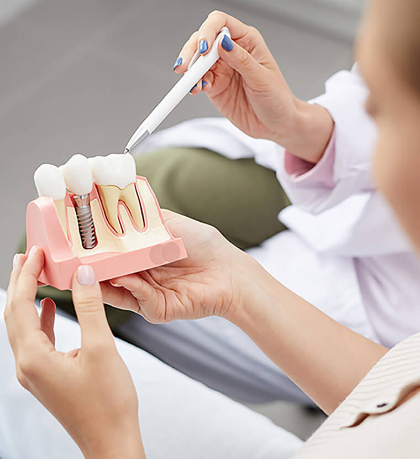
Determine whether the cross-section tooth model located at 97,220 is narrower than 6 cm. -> no
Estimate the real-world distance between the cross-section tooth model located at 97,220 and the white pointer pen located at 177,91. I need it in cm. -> ~13.0 cm
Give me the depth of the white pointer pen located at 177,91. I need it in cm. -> The camera is 74.3 cm from the white pointer pen located at 177,91.
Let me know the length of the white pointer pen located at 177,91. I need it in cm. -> My estimate is 13.7 cm.
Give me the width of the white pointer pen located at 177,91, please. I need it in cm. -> 1.2 cm, roughly.
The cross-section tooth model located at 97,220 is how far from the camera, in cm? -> Estimated at 73.7 cm.
